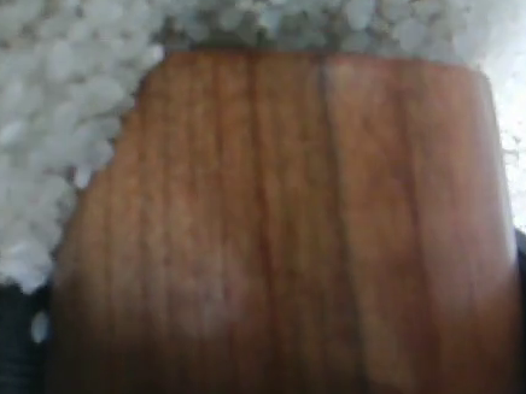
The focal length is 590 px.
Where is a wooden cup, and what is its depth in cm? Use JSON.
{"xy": [286, 245], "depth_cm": 7.5}
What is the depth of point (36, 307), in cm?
9.1
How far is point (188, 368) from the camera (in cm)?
7.4
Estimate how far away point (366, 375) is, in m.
0.07
